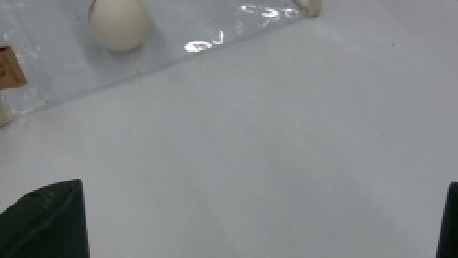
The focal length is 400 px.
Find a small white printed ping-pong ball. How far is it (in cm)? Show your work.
Pixel: (120, 23)
Endpoints: (89, 21), (149, 21)
Size in the image = 149 - 89 = 60 px
True size: about 4.0 cm
Distance from the camera = focal length * true size / size in the image = 400 * 4.0 / 60 = 26.7 cm
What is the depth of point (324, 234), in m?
0.235
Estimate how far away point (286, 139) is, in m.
0.264
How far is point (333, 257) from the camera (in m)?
0.230
